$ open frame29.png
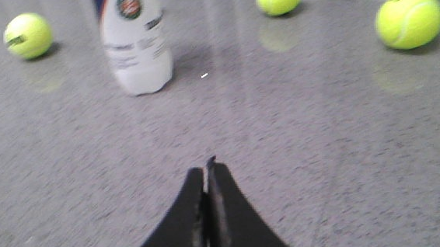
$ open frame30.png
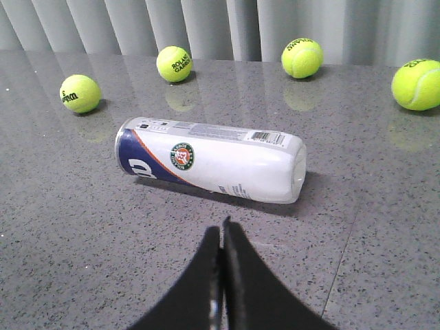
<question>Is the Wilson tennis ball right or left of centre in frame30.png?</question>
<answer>left</answer>
